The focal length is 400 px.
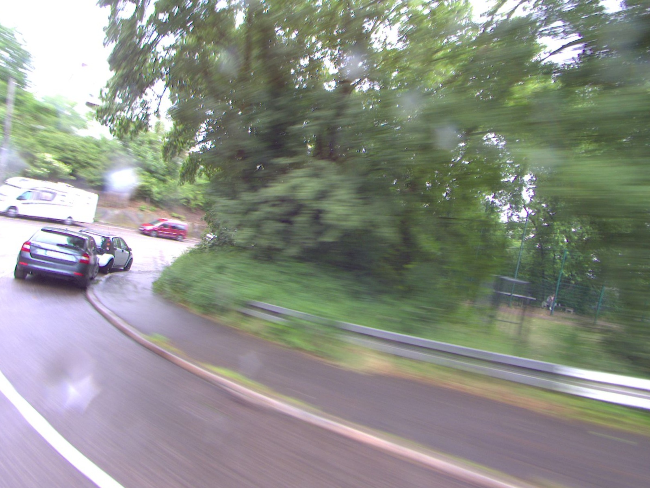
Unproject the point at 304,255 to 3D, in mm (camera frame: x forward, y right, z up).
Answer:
(9815, -527, -272)

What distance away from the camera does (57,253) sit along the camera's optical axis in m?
9.97

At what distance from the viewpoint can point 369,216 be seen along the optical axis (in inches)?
335

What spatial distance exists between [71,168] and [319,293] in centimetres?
3635

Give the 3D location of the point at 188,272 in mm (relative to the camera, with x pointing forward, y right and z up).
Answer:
(10485, -3622, -728)

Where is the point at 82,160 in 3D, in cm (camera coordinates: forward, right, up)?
(3749, -2311, 758)

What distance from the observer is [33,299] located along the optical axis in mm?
8035

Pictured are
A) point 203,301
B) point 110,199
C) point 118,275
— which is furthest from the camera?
point 110,199

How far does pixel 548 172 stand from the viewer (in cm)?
534

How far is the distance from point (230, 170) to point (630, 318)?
8.98 meters

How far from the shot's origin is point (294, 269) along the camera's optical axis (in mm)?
8676

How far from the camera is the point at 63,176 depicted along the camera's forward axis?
113 feet

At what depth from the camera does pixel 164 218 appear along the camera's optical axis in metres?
43.7

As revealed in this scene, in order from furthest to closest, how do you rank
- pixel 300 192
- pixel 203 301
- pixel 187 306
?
pixel 187 306
pixel 203 301
pixel 300 192

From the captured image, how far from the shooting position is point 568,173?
5.56m

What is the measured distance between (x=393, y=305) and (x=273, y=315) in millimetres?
2712

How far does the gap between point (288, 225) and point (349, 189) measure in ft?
10.1

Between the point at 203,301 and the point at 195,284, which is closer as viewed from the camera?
the point at 203,301

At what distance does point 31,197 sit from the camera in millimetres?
27400

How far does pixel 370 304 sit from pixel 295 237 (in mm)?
2278

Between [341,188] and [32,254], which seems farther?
[32,254]

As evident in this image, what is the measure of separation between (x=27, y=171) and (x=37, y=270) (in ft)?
105
